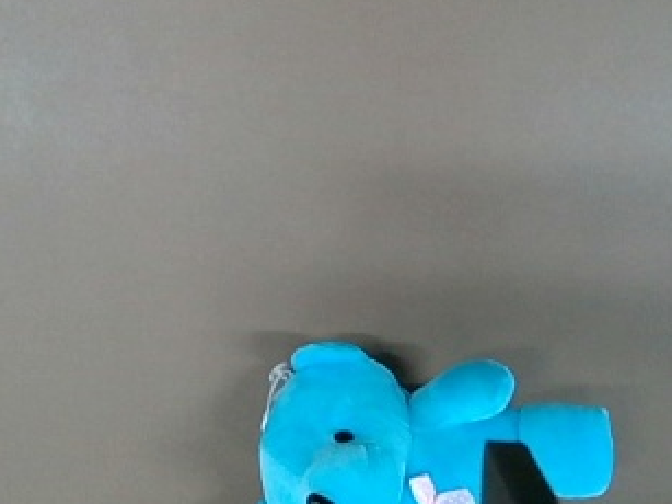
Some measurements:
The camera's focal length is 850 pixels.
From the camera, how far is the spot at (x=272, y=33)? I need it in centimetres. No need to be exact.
I'd estimate 55 cm.
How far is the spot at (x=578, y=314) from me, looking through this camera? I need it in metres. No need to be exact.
The spot at (x=578, y=314) sits about 0.59 m away.
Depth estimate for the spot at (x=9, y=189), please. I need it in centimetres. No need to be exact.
Estimated at 55 cm.
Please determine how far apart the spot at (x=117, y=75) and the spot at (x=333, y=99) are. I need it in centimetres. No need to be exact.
14 cm
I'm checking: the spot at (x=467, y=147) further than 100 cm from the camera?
No
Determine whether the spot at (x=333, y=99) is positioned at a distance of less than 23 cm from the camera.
No
